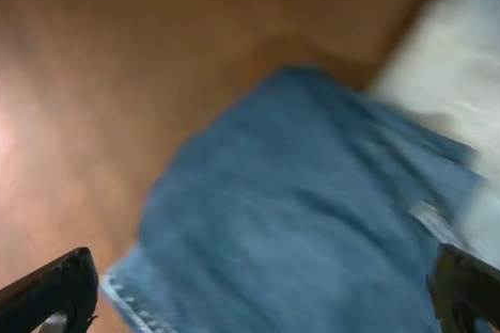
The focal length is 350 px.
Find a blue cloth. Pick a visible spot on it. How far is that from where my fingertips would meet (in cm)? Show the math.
Where the fingertips would meet: at (265, 265), depth ≈ 9.5 cm
Blue cloth: at (285, 249), depth ≈ 25.0 cm
Ahead = object depth - fingertip depth = 25.0 - 9.5 = 15.5 cm
Right of the fingertips ≈ 1.3 cm
Down from the fingertips ≈ 4.3 cm
Straight-line distance = √(ahead² + right² + down²) = √(15.5² + 1.3² + 4.3²) = 16.1 cm
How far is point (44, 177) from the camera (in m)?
0.28
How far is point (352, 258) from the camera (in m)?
0.25
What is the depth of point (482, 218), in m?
0.31
